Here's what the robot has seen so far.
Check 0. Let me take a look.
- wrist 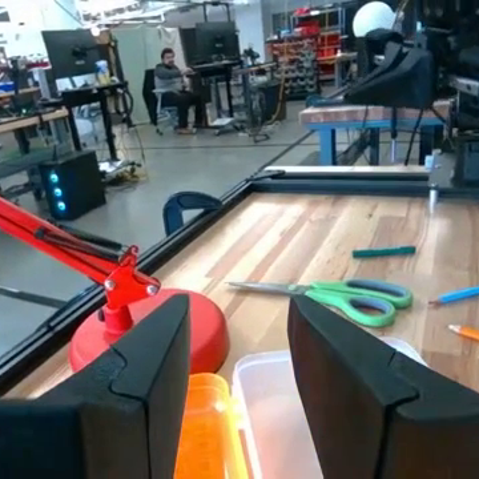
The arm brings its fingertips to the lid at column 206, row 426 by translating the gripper 1 cm to the left, 18 cm down and 15 cm forward.
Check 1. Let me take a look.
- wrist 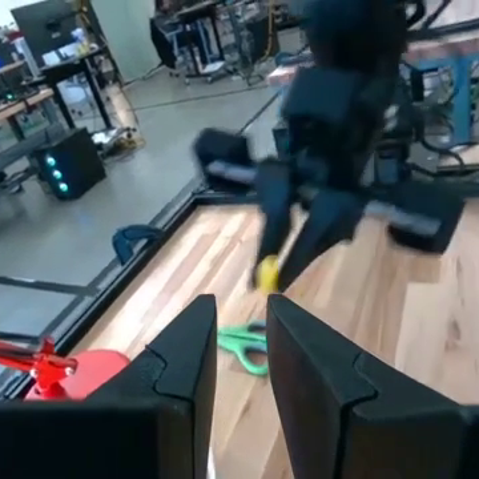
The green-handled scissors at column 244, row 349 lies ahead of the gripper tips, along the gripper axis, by 34 cm.
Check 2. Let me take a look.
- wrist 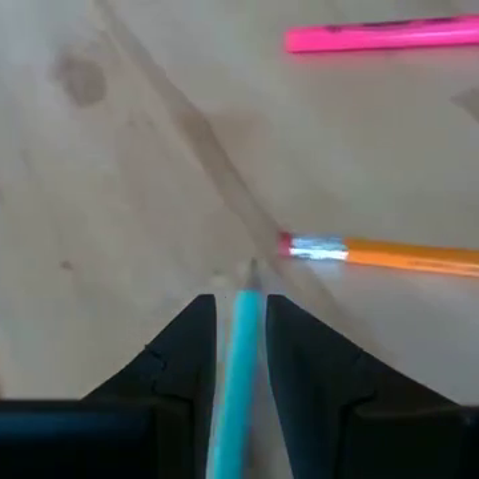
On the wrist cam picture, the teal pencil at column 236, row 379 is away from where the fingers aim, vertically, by 2 cm down.
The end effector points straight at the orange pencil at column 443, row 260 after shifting 6 cm to the right and 1 cm up.
